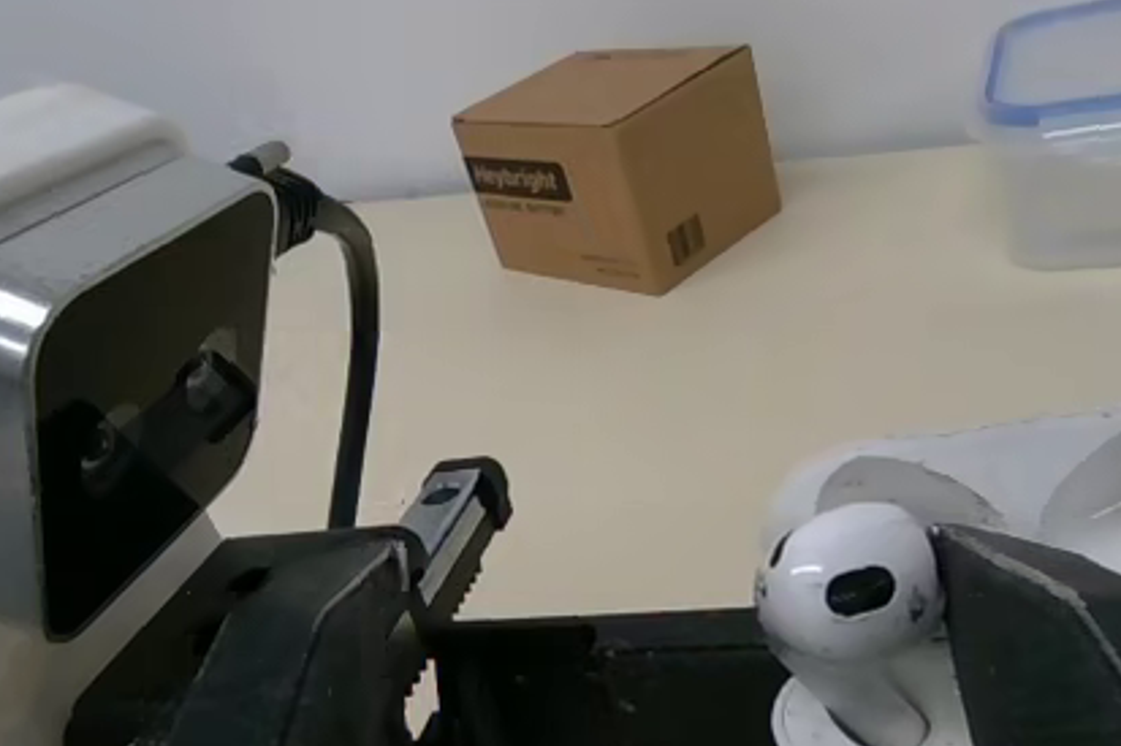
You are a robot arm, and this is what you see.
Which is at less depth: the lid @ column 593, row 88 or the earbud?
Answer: the earbud
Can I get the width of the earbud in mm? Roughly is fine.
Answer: 16 mm
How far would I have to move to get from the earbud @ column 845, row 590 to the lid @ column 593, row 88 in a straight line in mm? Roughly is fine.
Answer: 497 mm
